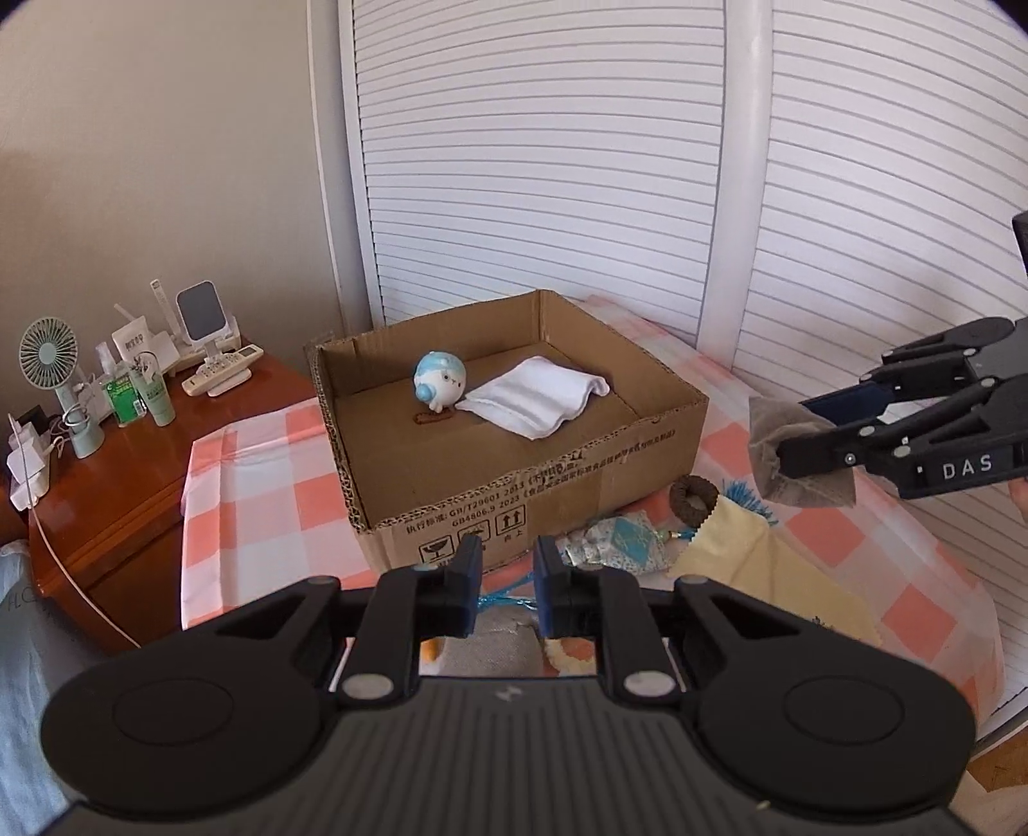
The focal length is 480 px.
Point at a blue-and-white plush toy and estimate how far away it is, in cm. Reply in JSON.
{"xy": [441, 375], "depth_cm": 40.0}
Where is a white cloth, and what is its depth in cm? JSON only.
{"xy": [537, 396], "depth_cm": 41.6}
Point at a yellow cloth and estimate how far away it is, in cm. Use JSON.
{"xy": [737, 550], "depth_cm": 30.1}
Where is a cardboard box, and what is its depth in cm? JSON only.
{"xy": [419, 486], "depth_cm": 34.6}
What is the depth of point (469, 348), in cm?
48.9
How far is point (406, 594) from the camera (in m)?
0.086
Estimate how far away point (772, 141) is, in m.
0.358
